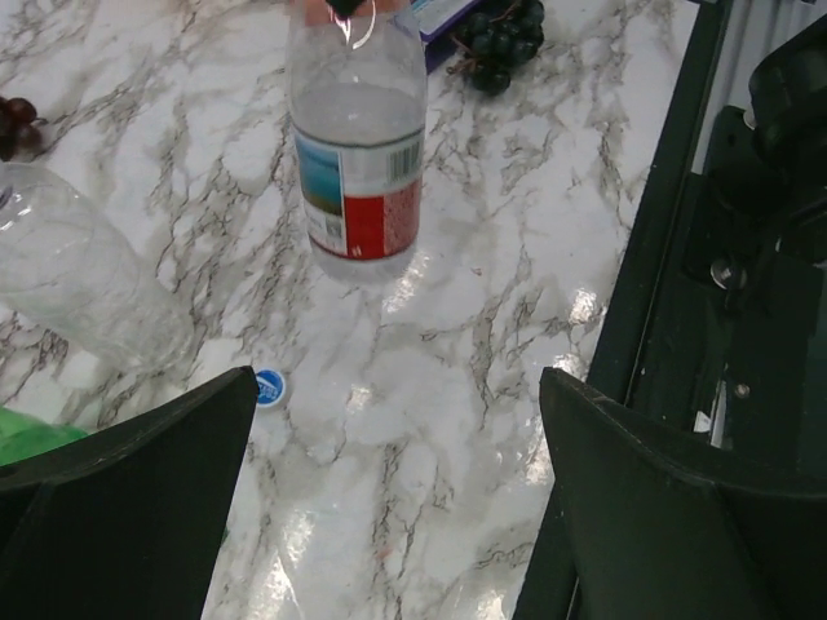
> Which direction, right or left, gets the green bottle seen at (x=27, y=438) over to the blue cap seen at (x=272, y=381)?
right
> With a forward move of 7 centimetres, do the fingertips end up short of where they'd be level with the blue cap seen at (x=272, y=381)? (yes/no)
Yes
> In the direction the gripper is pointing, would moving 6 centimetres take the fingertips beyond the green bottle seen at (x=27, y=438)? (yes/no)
Yes
